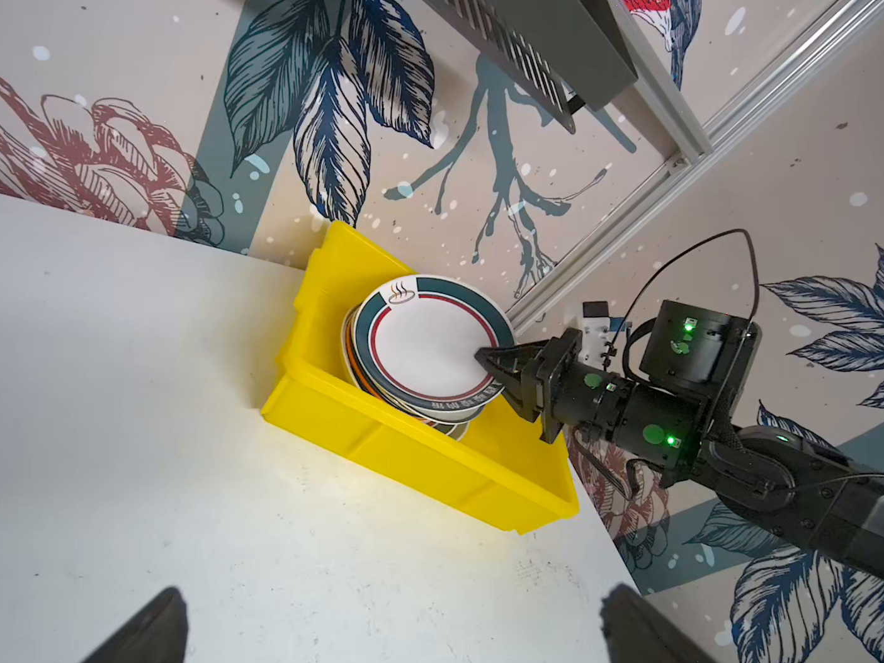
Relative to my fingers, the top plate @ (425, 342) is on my right.
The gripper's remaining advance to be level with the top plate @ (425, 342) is 39 cm.
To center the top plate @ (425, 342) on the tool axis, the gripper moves 4 cm right and 12 cm down.
